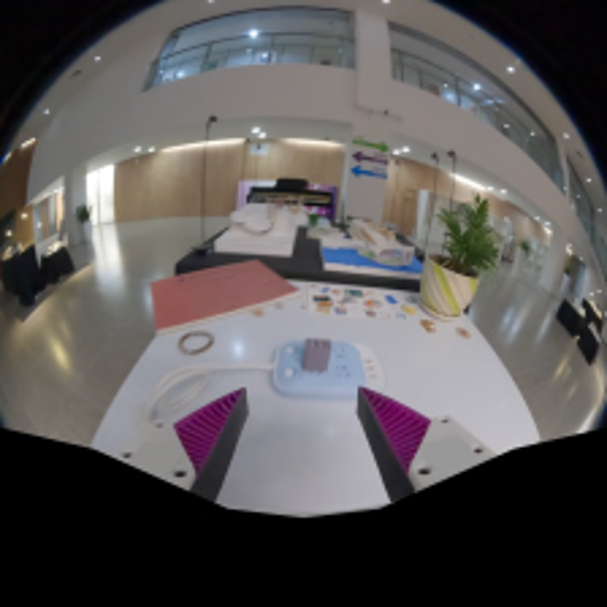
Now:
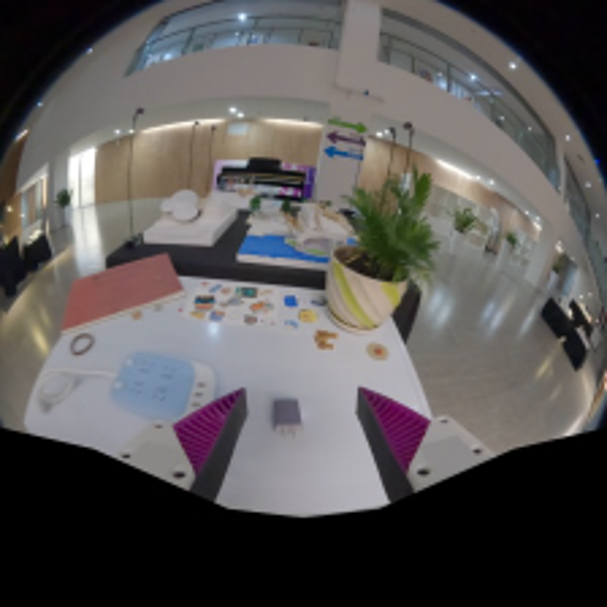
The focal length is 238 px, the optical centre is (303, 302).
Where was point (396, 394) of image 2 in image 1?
[485, 360]
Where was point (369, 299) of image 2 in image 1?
[461, 292]
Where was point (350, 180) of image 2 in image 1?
[377, 198]
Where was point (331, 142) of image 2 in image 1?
[357, 161]
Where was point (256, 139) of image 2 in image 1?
[277, 159]
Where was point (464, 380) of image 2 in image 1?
hidden
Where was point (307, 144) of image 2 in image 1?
[329, 164]
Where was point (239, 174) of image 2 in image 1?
[269, 194]
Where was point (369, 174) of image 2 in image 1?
[389, 192]
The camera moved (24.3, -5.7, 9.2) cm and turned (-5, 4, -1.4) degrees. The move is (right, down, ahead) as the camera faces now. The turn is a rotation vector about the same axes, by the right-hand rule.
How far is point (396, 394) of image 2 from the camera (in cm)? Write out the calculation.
Match in image 1: (485, 360)
Lens distortion: too large to triangulate
Estimated depth ≈ 39.6 cm
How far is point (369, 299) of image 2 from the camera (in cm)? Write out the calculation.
Match in image 1: (461, 292)
Lens distortion: too large to triangulate
Estimated depth ≈ 44.7 cm
